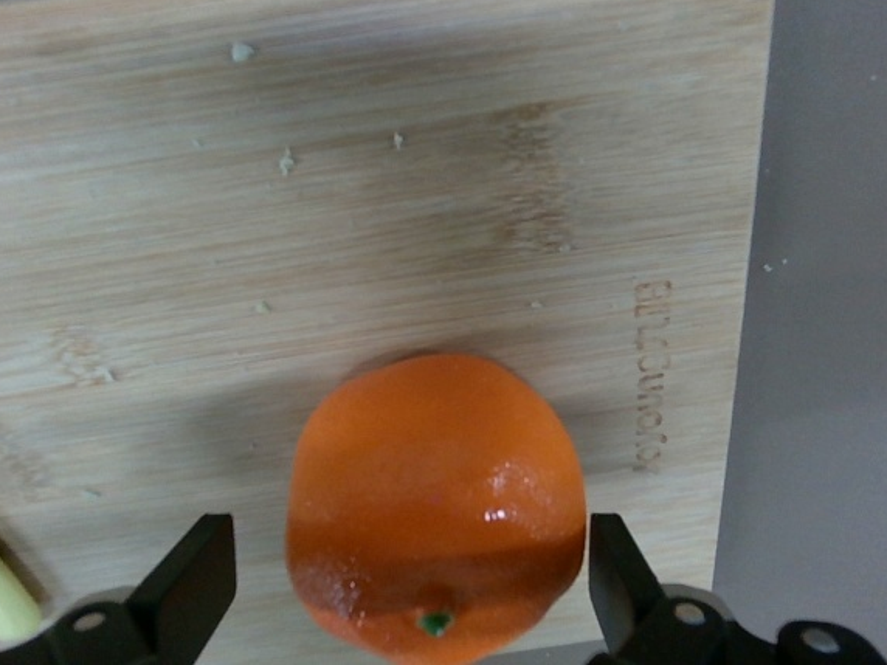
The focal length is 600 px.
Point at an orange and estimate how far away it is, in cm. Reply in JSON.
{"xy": [434, 534], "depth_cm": 12.0}
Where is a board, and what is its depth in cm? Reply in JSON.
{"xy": [479, 144], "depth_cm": 13.8}
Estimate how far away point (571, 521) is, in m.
0.130
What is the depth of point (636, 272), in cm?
15.5
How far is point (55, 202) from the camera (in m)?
0.137
